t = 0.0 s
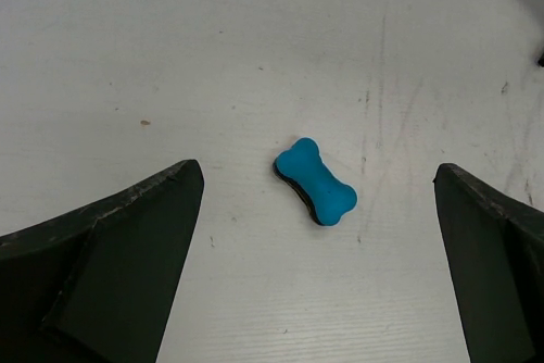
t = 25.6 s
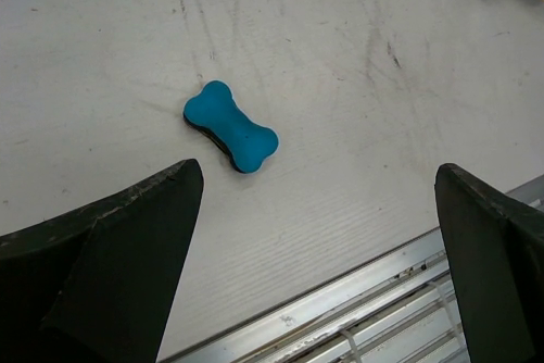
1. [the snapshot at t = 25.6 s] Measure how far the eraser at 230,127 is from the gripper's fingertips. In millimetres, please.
182 mm, roughly.
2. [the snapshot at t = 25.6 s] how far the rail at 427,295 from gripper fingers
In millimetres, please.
About 281 mm straight-line.
